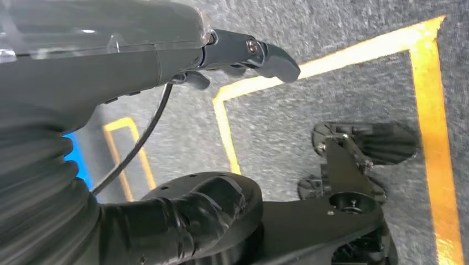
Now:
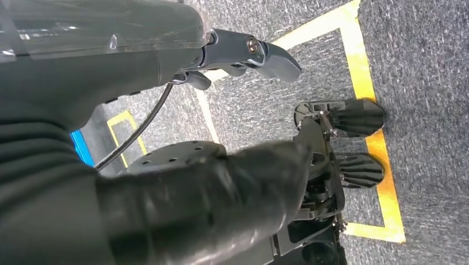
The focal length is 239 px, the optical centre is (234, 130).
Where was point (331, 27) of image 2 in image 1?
[397, 48]
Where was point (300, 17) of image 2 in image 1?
[357, 33]
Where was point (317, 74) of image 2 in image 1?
[372, 100]
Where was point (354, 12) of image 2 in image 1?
[432, 32]
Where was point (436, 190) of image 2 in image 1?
out of view
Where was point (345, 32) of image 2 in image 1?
[415, 56]
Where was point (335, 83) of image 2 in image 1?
[395, 112]
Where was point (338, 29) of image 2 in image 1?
[406, 51]
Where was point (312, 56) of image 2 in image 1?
[367, 78]
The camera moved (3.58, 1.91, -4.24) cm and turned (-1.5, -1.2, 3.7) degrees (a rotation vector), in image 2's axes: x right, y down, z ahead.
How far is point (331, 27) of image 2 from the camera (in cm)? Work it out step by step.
Same point in image 1: (397, 48)
Lens distortion: small
Without the rotation = (397, 48) rotated by (1.5, 1.2, -3.7) degrees = (400, 29)
Shift in x = 400 − 331 = 69 px
Pixels from centre = 400 − 234 = 166 px
Depth = (focal length × move right − pixels from centre × move ahead) / shift = (239 × 3.58 − 166 × (-4.24)) / 69 = (855.62 − (-703.84)) / 69 = 1559.46 / 69 = 22.6 cm
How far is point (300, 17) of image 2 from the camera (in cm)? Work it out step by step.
Same point in image 1: (357, 33)
Lens distortion: small
Without the rotation = (357, 33) rotated by (1.5, 1.2, -3.7) degrees = (358, 16)
Shift in x = 358 − 300 = 58 px
Pixels from centre = 358 − 234 = 124 px
Depth = (focal length × move right − pixels from centre × move ahead) / shift = (239 × 3.58 − 124 × (-4.24)) / 58 = (855.62 − (-525.76)) / 58 = 1381.38 / 58 = 23.8 cm
